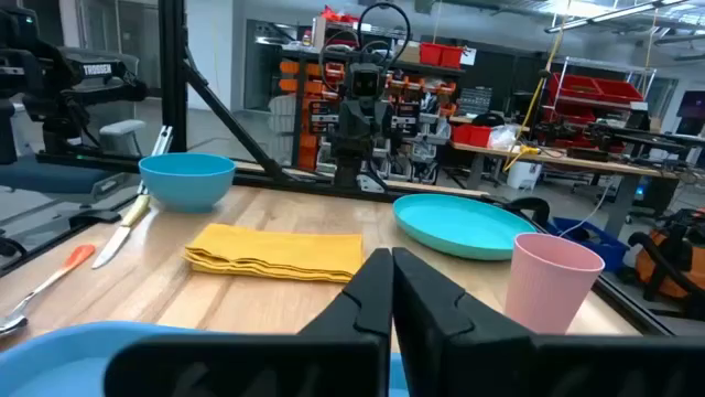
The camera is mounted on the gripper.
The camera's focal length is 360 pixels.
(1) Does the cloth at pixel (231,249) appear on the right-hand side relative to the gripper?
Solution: no
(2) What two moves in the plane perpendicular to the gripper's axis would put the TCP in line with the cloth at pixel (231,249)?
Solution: 0.171 metres left / 0.169 metres down.
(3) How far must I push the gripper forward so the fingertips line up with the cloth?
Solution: Approximately 0.316 metres.
